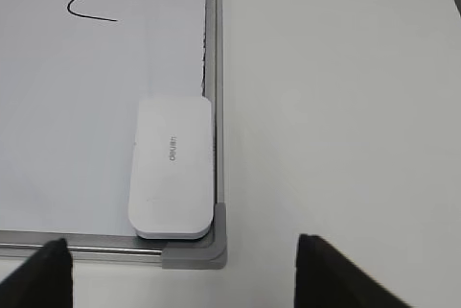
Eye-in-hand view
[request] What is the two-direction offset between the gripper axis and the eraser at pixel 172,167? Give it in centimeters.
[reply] left: 0.4, then down: 6.8
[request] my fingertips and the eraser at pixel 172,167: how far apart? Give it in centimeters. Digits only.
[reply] 22.7
